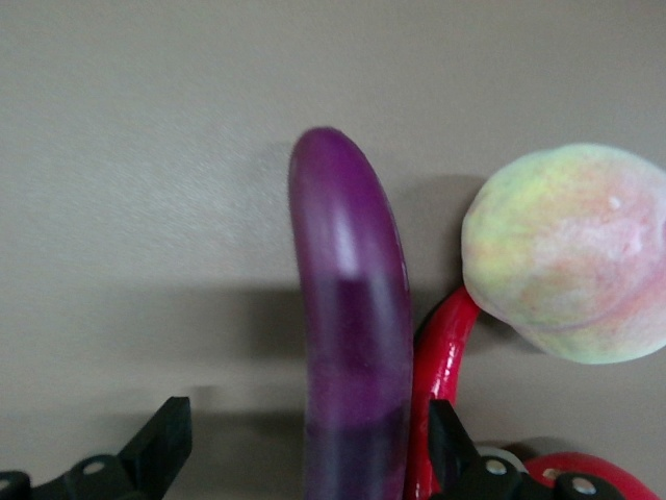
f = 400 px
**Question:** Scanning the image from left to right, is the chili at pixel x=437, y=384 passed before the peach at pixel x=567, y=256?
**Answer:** yes

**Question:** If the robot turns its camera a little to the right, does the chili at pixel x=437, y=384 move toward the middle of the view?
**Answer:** yes

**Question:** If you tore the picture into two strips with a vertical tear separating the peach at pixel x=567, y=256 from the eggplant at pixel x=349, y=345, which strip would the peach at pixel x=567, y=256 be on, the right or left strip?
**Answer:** right

